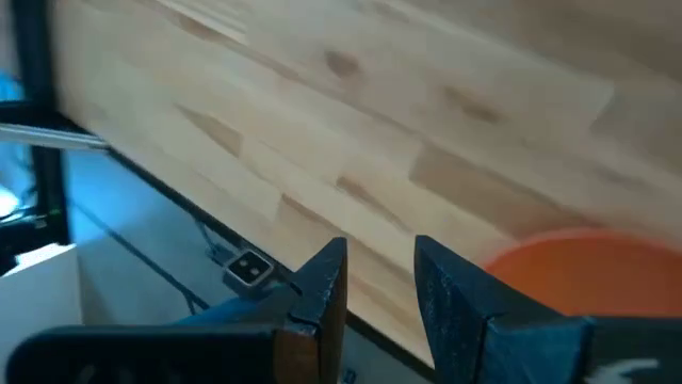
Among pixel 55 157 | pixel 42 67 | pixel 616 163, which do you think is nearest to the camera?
pixel 616 163

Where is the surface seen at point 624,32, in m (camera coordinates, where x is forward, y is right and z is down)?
(0.221, 0.179, -0.104)

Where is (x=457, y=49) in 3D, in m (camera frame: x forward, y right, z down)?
(0.268, 0.085, -0.112)

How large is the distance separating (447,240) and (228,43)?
0.988 feet

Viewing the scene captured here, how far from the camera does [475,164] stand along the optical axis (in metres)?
0.29

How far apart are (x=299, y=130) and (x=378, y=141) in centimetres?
8.8

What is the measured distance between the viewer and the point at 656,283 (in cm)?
25.1

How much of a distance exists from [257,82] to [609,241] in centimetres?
34.1

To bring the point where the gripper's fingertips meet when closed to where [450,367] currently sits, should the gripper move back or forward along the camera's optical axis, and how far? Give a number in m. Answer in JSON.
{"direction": "back", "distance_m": 0.033}

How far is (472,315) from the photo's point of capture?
64 millimetres

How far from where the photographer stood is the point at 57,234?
0.66 meters

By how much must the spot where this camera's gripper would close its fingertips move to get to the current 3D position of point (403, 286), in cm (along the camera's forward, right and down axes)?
(25.6, 4.8, 8.0)

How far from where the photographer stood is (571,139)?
0.25 m

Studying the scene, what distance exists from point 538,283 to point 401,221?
130 millimetres

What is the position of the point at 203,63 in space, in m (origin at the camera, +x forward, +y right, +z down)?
(0.388, -0.163, -0.146)

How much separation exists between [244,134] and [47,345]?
1.251 feet

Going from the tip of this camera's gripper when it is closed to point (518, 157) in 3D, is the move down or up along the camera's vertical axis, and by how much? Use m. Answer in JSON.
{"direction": "up", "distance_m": 0.047}

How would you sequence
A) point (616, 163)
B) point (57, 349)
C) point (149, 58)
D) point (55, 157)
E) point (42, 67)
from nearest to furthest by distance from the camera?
point (57, 349) < point (616, 163) < point (149, 58) < point (42, 67) < point (55, 157)

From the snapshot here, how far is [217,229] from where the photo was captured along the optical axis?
1.548 feet

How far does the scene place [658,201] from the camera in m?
0.24

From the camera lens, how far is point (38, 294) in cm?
248.4

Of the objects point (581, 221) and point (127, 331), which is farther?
point (581, 221)

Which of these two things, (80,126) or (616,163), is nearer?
(616,163)

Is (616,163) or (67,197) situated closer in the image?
(616,163)

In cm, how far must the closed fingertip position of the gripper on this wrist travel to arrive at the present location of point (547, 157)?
21.6

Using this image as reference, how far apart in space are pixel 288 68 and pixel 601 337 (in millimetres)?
345

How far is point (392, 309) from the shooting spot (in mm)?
383
